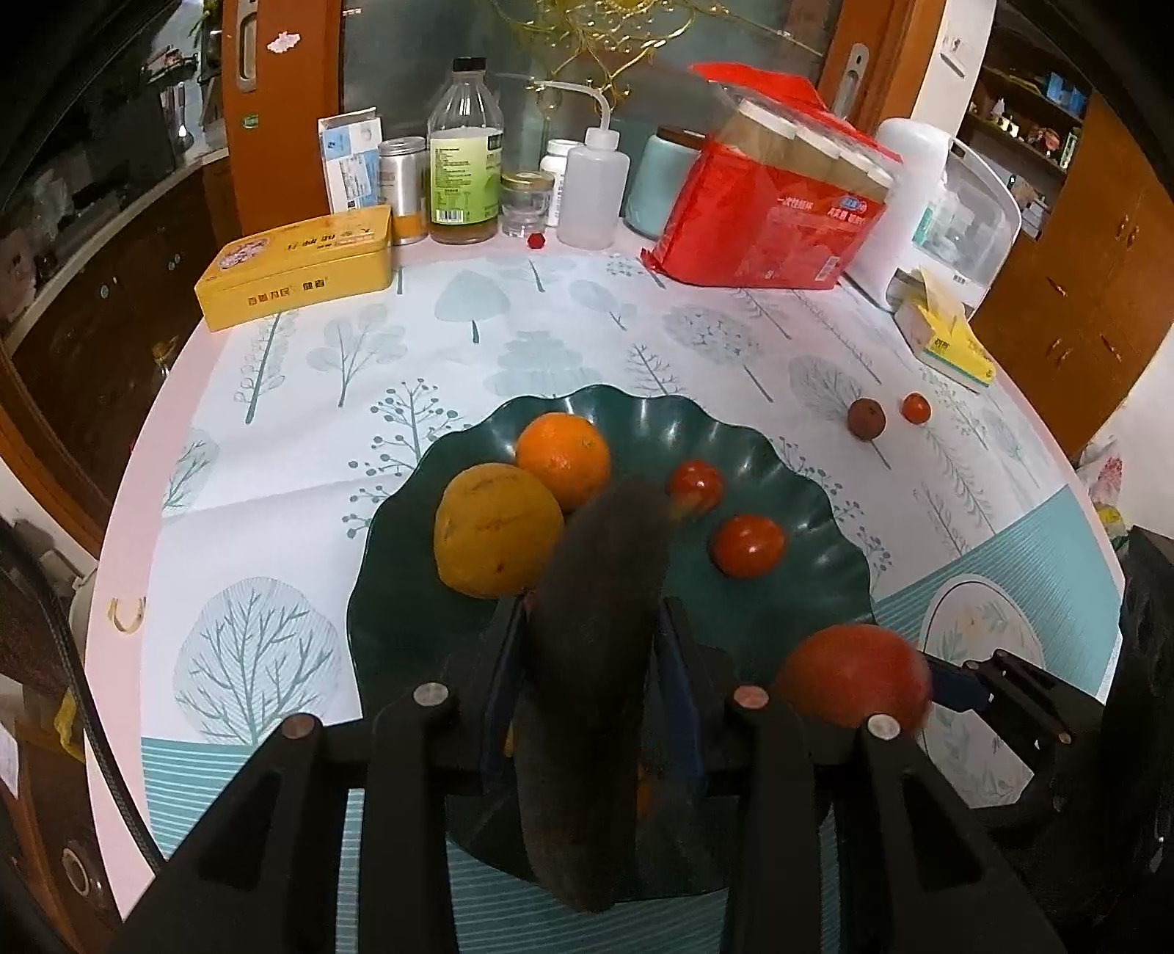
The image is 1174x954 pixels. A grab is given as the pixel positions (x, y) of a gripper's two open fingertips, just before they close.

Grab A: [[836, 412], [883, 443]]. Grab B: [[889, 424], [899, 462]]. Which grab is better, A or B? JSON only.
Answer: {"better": "A", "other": "misses"}

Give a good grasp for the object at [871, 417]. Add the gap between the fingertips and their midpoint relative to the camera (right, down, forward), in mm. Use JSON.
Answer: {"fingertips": [[837, 397], [885, 459]], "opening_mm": 66, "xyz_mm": [216, -55, 303]}

